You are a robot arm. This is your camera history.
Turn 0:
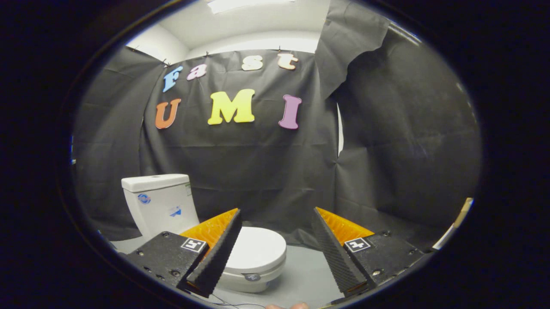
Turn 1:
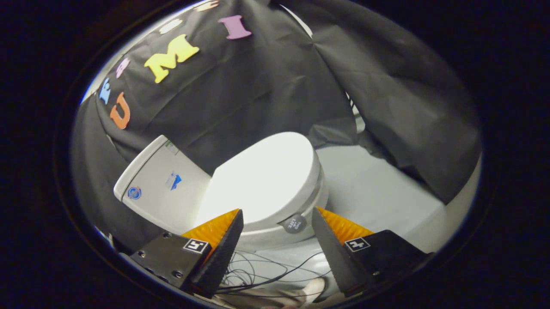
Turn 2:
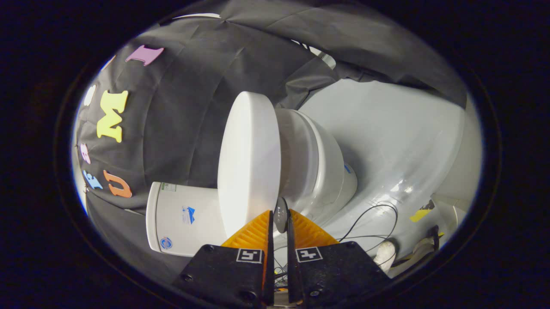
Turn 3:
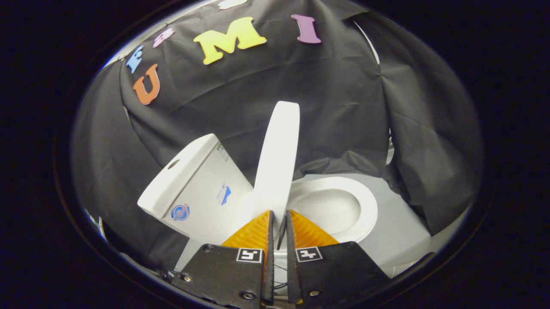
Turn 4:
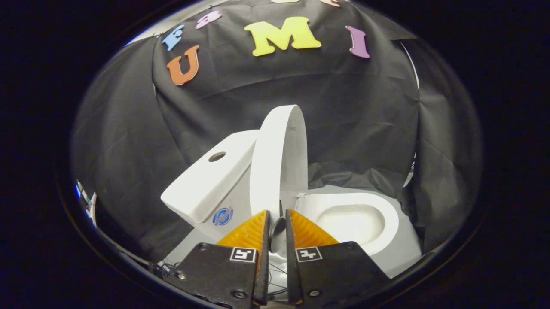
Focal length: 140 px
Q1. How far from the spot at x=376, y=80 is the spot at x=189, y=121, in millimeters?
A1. 1328

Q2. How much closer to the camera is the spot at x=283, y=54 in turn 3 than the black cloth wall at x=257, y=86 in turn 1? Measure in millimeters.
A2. 212

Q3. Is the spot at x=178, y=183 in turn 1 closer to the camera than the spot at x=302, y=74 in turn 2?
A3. Yes

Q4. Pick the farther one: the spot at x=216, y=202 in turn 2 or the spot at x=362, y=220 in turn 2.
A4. spot at x=216, y=202 in turn 2

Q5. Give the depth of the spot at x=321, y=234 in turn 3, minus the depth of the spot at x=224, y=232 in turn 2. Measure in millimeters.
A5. -314

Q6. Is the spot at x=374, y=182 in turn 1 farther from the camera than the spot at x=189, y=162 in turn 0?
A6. No

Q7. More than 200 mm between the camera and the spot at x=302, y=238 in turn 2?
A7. No

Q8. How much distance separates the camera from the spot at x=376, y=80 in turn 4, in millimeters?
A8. 567

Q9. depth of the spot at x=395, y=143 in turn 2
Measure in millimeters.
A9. 359

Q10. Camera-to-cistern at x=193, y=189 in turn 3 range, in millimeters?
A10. 299

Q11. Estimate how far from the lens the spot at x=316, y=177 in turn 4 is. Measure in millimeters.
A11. 1173

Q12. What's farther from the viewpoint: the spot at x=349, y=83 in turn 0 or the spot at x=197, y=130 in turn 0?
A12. spot at x=197, y=130 in turn 0

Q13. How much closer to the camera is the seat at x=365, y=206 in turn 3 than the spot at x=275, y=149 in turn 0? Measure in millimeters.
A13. 705

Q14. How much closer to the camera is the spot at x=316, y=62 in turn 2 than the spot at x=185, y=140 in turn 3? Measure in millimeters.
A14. 231

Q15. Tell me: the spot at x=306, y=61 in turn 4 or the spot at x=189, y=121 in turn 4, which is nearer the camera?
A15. spot at x=306, y=61 in turn 4

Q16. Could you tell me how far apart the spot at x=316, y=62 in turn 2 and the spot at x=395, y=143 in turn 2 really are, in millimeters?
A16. 696

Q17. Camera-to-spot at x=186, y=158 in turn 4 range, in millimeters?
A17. 939

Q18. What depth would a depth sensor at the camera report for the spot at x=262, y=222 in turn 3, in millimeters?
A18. 111

